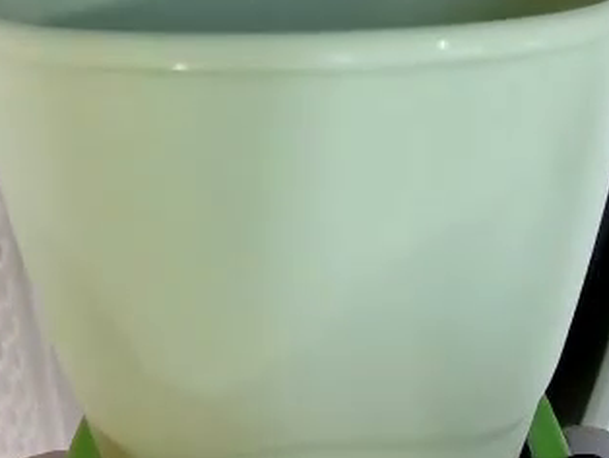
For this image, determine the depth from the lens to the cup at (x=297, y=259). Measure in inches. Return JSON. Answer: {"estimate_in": 2.5}
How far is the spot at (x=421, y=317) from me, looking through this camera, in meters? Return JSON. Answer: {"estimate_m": 0.069}
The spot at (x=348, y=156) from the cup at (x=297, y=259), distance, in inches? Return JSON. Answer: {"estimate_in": 0.4}
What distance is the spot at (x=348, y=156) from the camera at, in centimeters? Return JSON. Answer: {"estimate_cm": 5.7}
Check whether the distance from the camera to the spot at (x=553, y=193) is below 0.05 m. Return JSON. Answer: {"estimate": false}
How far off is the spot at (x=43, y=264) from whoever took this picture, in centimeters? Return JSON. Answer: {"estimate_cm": 7.6}
